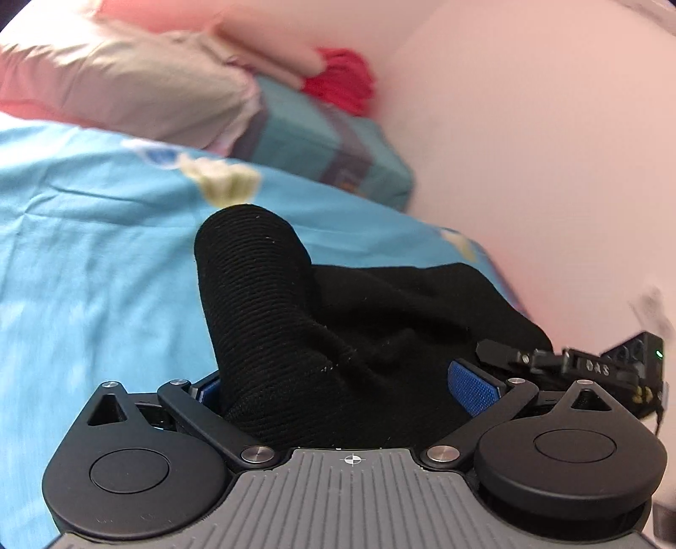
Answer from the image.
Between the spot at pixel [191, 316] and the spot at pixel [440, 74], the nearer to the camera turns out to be the spot at pixel [191, 316].
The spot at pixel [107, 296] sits 0.191 m from the camera.
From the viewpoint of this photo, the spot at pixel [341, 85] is 1.178 m away.
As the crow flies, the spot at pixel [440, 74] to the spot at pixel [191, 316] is 1.395 m.
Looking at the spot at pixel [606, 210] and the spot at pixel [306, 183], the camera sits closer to the spot at pixel [306, 183].
